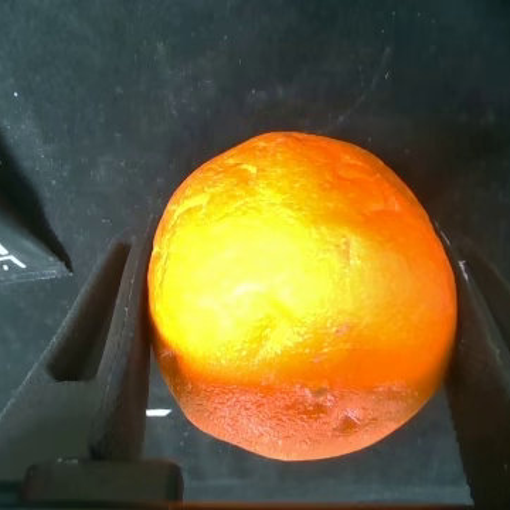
Q1. More than 10 centimeters wide: is that true of the orange at (301,289)?
A1. No

Q2. How far is the orange at (301,289) from where the picture was taken? Reply in plain English.
A2. Roughly 7.9 centimeters from the viewpoint.

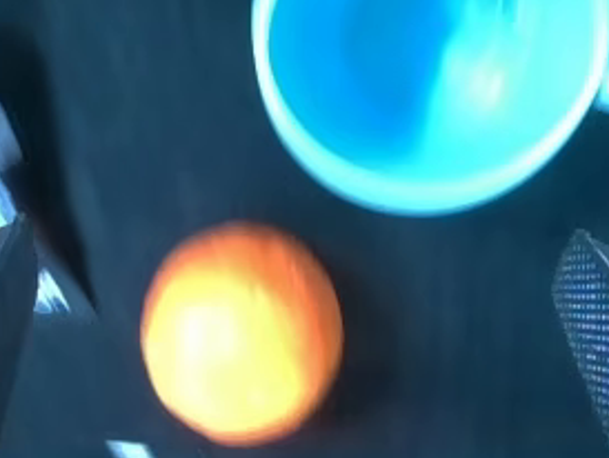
Q3. How far is the mug at (443,34) from where the picture was taken? Reply in plain English.
A3. Roughly 24.6 centimeters from the viewpoint.

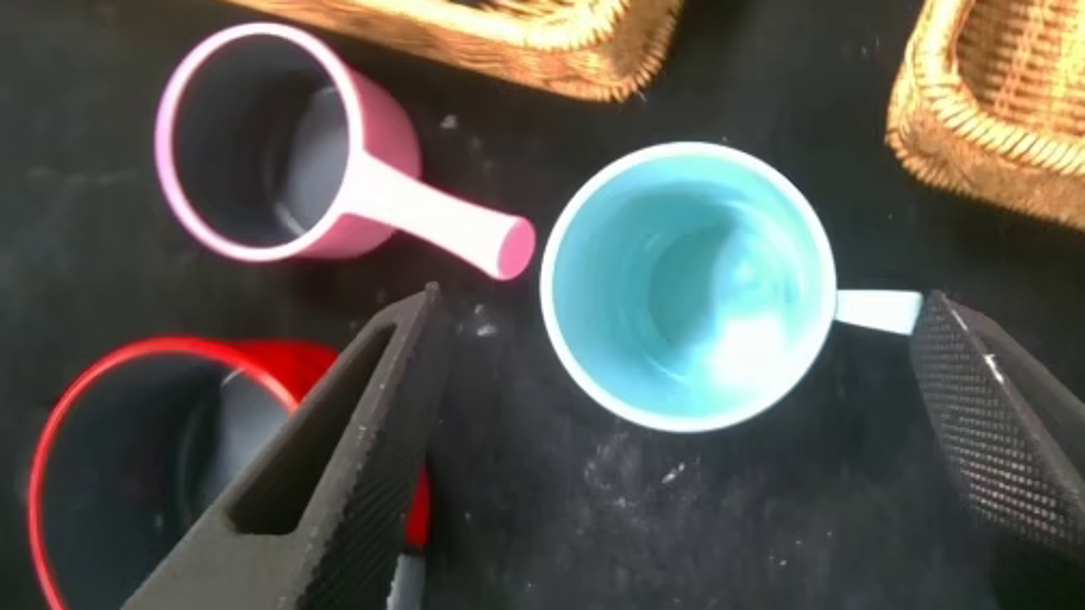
Q4. How far is the cup at (692,282) from where the picture was taken? Reply in plain English.
A4. Roughly 27.9 centimeters from the viewpoint.

